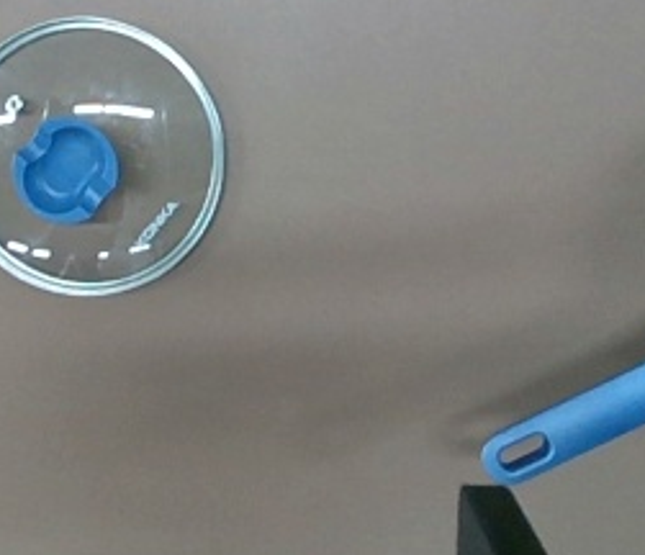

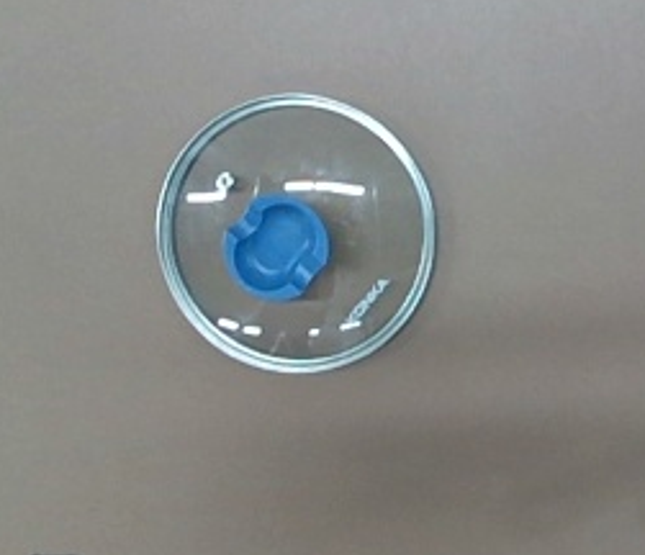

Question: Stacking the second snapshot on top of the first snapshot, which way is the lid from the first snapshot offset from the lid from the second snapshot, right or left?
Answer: Left.

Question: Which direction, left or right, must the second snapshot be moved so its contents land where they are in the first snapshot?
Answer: Left.

